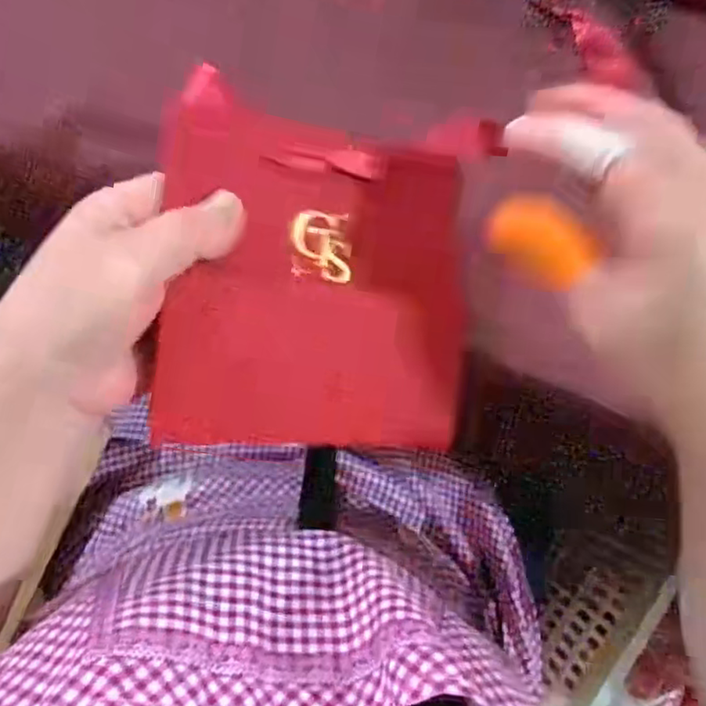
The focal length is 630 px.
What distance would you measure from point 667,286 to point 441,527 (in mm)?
316

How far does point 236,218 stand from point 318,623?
17.0cm

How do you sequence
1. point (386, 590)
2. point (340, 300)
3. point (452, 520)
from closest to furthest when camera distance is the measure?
point (386, 590) → point (340, 300) → point (452, 520)

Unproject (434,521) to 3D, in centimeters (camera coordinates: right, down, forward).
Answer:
(6.4, 13.4, 49.9)

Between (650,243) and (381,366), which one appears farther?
(381,366)

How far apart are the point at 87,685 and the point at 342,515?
0.261 m

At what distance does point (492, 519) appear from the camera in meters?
0.499

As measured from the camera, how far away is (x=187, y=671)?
21.8 cm

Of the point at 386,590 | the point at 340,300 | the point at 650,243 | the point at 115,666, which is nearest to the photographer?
the point at 115,666

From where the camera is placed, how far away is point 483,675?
0.252 m

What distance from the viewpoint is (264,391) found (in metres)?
0.283

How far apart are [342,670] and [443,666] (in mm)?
49

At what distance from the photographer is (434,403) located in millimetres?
301

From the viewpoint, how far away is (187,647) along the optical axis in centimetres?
22.6

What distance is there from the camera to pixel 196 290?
0.256 meters

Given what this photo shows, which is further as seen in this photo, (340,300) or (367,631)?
(340,300)

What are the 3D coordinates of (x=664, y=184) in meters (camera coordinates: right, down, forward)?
(0.111, -0.060, 0.223)

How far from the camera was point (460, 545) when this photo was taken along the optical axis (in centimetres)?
48.8

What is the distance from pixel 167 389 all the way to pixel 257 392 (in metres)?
0.041

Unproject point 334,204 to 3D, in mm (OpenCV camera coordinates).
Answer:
(-8, -68, 286)

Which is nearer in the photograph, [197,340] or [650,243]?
[650,243]

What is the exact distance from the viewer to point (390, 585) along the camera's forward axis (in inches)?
10.25
